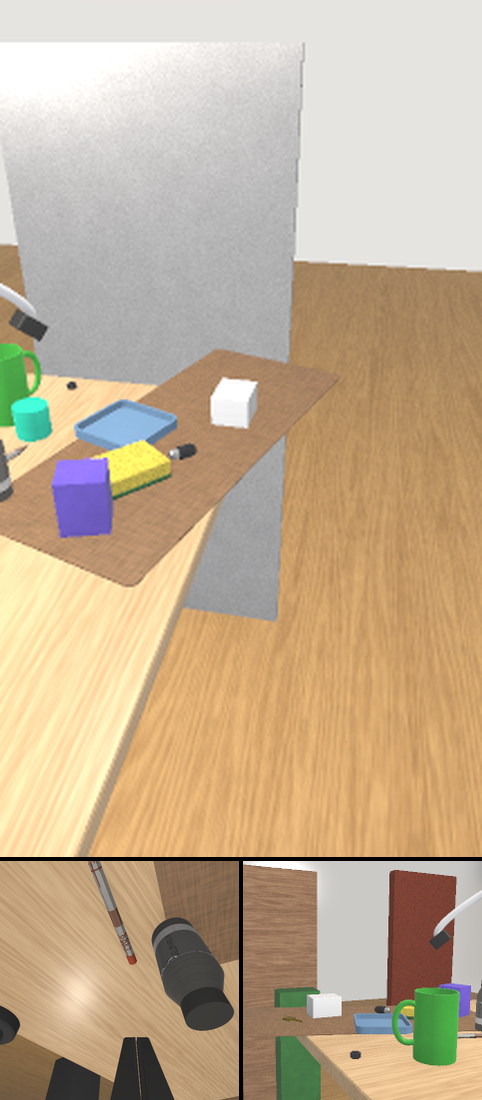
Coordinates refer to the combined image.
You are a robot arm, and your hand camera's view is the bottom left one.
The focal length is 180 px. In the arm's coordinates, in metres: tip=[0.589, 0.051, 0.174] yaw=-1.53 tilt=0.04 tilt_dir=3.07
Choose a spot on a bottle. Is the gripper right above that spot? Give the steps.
Bottle: pixel (191, 975)
Where the gripper would land: (128, 950)
Error right in the image: about 0.039 m
Error up in the image: about 0.027 m (measured in the arm's xy plane; from this camera angle, the point appears below the landing spot)
Image right, in the arm's axes = (cos(yaw), sin(yaw)) = (cos(-1.53), sin(-1.53)) = (0.041, -0.999)
Image up, in the arm's axes = (-sin(yaw), cos(yaw)) = (0.999, 0.041)
Move = error right * image right + error up * image up = 0.039 * (0.041, -0.999) + 0.027 * (0.999, 0.041) = (0.029, -0.038) m
New position = tip + move = (0.589, 0.051) + (0.029, -0.038) = (0.618, 0.013) m
Length of the move = sqrt(0.029^2 + (-0.038)^2) = 0.048 m
Lined up (within 0.02 m)? 0.048 >= 0.02, so no
